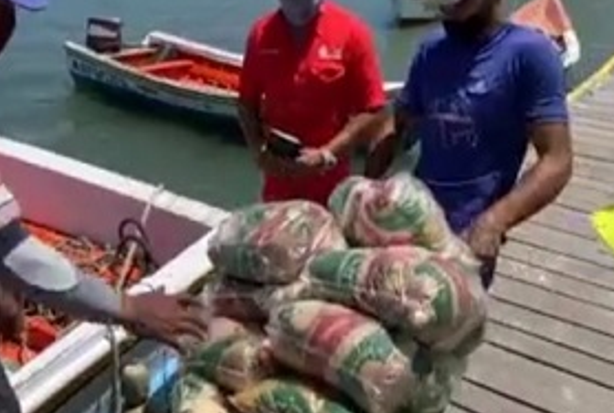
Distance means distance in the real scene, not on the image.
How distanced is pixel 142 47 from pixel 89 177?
1034 centimetres

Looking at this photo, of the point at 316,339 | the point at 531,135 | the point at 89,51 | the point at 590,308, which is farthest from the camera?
the point at 89,51

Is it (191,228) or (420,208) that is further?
(191,228)

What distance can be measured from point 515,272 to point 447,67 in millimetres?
2151

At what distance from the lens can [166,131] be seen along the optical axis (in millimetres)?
13297

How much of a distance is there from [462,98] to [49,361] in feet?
5.55

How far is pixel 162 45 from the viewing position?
14.7 meters

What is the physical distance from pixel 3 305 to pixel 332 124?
1599mm

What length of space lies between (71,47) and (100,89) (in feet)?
3.02

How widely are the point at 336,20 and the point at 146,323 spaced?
2.03 m

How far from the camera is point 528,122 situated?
2.93m

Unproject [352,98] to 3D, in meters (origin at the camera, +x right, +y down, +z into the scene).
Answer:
(0.18, -0.44, 3.66)

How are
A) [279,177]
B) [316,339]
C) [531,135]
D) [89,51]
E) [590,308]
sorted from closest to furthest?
[316,339]
[531,135]
[279,177]
[590,308]
[89,51]

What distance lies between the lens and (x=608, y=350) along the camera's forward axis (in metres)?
4.10

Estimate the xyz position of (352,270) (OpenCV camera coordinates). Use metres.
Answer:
(0.09, 0.13, 1.91)

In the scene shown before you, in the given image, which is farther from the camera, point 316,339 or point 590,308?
point 590,308

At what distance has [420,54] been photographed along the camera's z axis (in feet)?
10.2

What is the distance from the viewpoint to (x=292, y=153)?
11.8 ft

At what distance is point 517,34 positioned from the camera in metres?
2.94

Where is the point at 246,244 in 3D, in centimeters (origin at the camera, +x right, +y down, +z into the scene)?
(-14, 9, 206)

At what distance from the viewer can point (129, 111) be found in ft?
46.1

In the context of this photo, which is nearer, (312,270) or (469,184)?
(312,270)

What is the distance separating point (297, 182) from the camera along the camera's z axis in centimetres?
373
